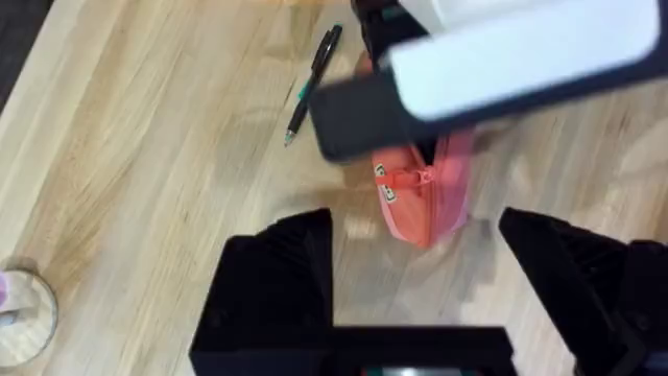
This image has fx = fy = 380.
the pouch at pixel x=423, y=198 depth	12.4 inches.
the point at x=384, y=72 camera range	5.1 inches.
the point at x=378, y=135 depth from viewpoint	5.2 inches.
the point at x=157, y=218 range from camera	16.4 inches.
the point at x=553, y=110 observed depth	15.5 inches.
the pouch at pixel x=423, y=198 ↔ the point at x=553, y=110 distance	7.6 inches.
